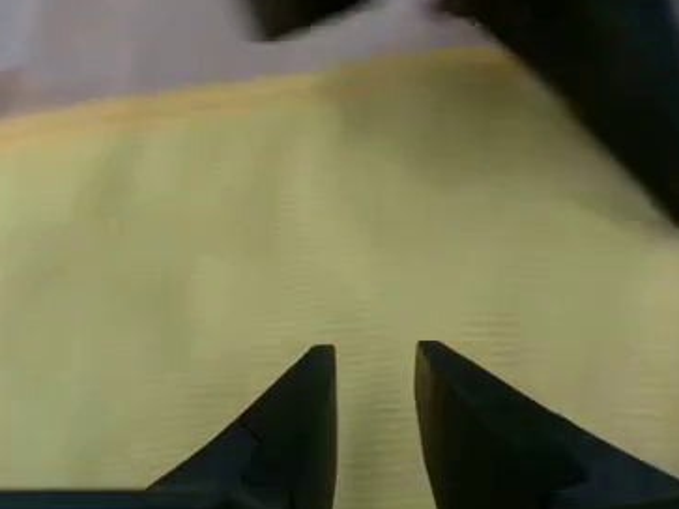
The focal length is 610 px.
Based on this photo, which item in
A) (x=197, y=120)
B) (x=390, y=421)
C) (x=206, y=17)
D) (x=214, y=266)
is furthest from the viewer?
(x=206, y=17)

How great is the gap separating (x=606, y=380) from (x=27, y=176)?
0.162 metres

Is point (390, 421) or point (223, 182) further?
point (223, 182)

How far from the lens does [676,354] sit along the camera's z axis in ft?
0.426

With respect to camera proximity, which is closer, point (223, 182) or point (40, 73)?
point (223, 182)

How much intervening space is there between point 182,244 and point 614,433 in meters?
0.108

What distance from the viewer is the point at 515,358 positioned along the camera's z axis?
0.133 m

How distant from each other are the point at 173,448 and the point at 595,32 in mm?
122

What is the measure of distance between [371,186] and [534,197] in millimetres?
41

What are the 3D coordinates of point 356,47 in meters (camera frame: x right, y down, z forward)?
(0.005, -0.062, 0.184)

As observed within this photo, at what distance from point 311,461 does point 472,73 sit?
13.7 centimetres

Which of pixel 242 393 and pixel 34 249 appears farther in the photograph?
pixel 34 249

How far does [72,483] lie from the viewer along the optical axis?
12.8 centimetres

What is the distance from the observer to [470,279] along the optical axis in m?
0.143

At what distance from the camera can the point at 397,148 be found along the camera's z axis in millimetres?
164

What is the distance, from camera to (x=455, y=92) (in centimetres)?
17.2

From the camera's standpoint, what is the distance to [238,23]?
19.6cm

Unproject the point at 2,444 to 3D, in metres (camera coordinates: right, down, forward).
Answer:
(-0.077, 0.044, 0.134)

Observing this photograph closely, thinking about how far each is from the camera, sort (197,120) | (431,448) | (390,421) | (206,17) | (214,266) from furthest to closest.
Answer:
1. (206,17)
2. (197,120)
3. (214,266)
4. (390,421)
5. (431,448)

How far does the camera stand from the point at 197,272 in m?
0.150

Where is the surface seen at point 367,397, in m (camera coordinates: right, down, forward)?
(0.006, 0.031, 0.131)

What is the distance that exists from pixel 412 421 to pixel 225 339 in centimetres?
4.7

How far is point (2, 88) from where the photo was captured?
19.5cm
